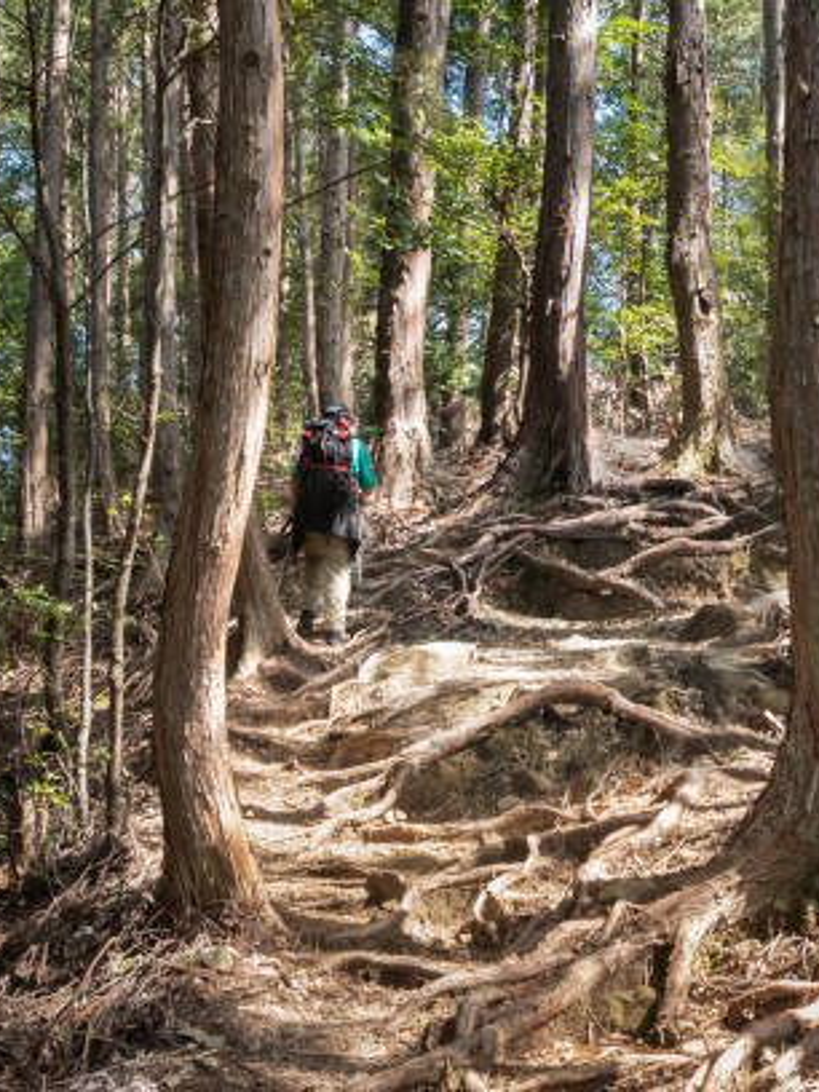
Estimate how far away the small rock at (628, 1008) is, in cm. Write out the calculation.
Edge pixels: (593, 1005), (655, 1005)
Actual size ≈ 25.2 cm
Size in the image = 655 - 593 = 62 px
Focal length ≈ 1060 px
Depth = focal length * actual size / size in the image = 1060 * 25.2 / 62 = 430.8 cm
